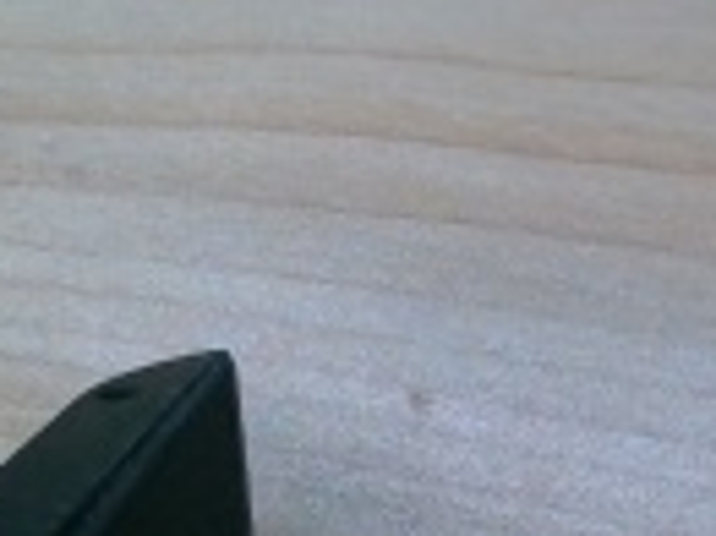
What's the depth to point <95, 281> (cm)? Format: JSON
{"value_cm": 12.5}
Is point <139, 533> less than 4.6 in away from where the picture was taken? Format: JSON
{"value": true}
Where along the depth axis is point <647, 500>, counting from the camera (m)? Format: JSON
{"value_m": 0.102}
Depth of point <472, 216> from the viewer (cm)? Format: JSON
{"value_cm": 12.2}
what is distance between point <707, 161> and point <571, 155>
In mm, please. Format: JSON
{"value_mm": 14}
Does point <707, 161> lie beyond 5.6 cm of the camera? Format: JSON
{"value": true}
